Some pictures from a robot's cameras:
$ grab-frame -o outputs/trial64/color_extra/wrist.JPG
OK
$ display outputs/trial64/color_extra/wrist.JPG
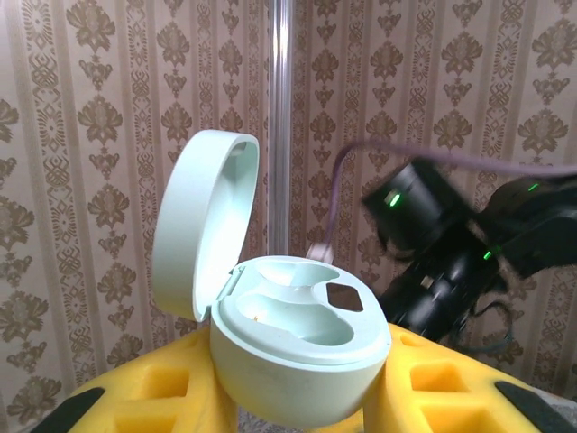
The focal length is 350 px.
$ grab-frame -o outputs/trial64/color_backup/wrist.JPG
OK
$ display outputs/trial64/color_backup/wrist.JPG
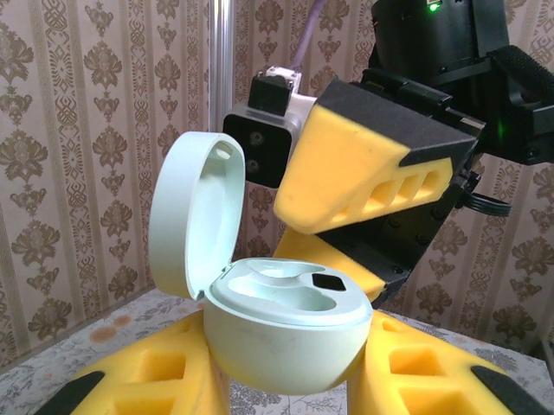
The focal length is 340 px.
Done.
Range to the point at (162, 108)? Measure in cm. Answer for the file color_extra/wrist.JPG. 62.4 cm.
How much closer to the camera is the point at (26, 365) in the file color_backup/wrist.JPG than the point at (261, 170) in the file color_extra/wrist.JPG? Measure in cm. 37.9 cm.
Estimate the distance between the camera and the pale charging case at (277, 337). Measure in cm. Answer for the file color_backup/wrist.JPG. 6.7 cm.
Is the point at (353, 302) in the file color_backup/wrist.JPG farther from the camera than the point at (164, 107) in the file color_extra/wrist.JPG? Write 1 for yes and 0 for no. 0
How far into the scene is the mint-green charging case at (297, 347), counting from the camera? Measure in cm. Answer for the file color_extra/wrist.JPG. 6.1 cm.
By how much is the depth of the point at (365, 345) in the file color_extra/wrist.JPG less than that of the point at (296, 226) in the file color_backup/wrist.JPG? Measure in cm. 3.5 cm.
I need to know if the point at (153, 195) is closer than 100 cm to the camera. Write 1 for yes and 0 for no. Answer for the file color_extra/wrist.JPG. 1
